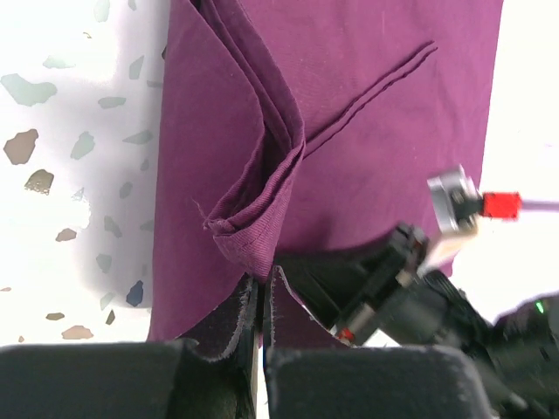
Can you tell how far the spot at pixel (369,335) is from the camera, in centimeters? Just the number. 25.7
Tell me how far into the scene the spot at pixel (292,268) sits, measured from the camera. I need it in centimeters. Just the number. 29.9
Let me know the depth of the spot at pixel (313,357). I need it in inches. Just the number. 1.3
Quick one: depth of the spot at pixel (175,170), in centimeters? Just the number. 18.4
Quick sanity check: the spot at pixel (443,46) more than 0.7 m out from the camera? No.
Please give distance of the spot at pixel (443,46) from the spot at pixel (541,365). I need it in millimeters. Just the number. 341
